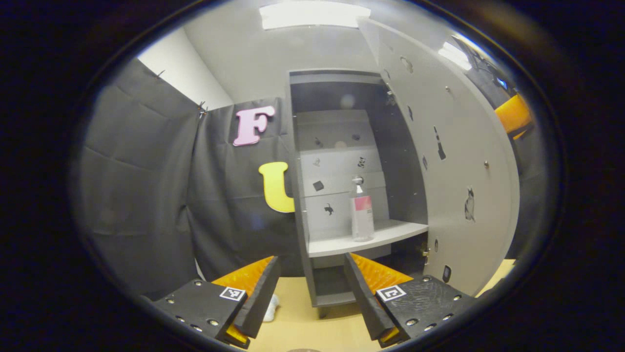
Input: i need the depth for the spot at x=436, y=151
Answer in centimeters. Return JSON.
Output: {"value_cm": 30.1}
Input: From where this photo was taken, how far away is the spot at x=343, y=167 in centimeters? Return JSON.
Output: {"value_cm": 70.2}
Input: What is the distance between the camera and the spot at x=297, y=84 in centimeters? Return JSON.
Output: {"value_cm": 46.7}
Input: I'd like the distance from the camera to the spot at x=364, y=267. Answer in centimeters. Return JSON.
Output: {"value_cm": 11.0}
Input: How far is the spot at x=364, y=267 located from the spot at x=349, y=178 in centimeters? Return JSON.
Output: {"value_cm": 60.0}
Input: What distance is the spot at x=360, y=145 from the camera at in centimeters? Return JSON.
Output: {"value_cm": 72.3}
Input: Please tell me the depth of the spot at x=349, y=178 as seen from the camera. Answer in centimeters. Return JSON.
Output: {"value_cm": 69.0}
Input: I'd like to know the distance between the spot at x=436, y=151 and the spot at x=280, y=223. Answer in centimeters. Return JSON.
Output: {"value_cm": 79.4}
